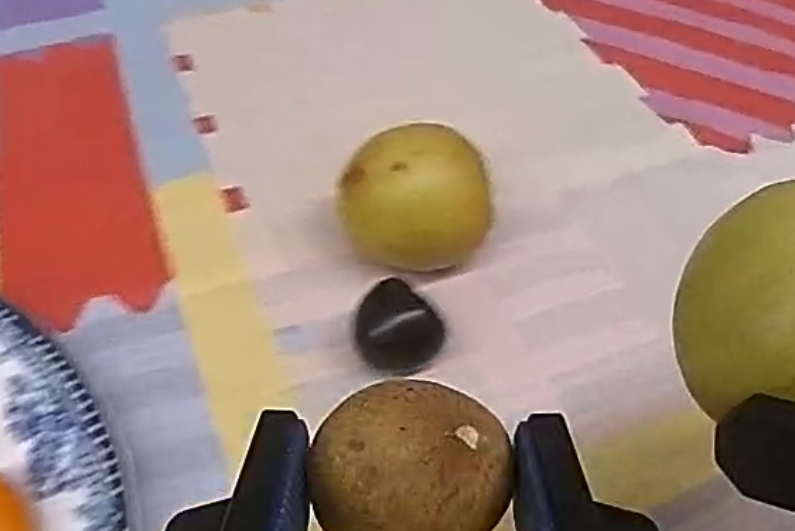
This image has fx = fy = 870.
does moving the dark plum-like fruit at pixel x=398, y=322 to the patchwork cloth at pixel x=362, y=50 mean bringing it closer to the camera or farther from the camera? Farther.
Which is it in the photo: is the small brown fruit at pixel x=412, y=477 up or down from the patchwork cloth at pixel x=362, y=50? Down.
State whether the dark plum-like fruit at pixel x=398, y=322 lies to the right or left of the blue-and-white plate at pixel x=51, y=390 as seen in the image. Right.
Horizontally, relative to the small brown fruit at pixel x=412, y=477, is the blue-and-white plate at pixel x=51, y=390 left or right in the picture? Left.
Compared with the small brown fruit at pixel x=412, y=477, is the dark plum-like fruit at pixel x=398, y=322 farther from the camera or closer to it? Farther.
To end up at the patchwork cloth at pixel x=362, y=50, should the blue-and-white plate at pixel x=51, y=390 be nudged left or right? Right.
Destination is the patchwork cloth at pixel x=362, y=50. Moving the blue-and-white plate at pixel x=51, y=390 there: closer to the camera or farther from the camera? Farther.
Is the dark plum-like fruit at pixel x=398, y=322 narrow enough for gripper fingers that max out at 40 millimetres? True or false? True.
